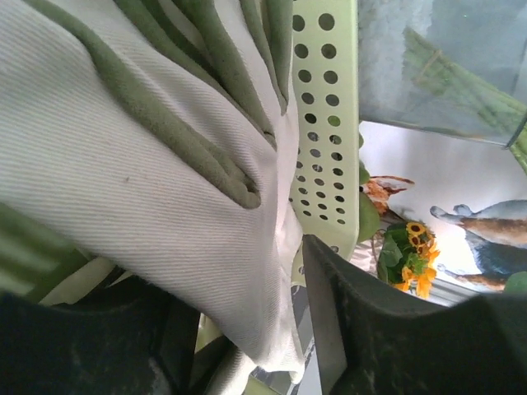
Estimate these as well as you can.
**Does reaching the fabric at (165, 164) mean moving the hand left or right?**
Left

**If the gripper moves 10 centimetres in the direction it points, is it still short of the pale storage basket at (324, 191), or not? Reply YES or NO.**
NO

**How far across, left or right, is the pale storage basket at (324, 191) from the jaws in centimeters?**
4.8 centimetres to the right

